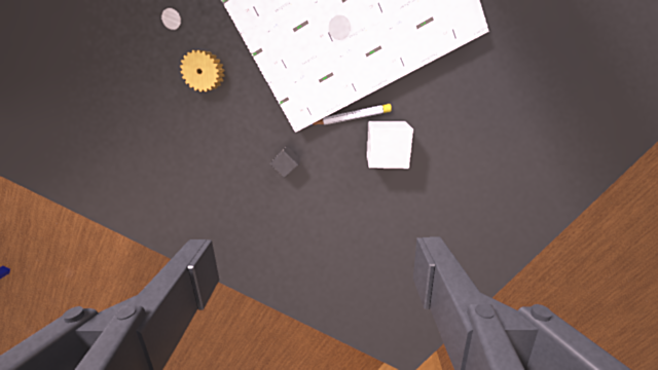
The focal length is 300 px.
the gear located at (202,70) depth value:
38.7 cm
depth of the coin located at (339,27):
34.2 cm
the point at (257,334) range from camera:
183.7 cm
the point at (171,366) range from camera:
198.5 cm
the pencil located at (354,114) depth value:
39.3 cm
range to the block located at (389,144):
36.5 cm
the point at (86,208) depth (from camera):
47.8 cm
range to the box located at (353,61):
35.6 cm
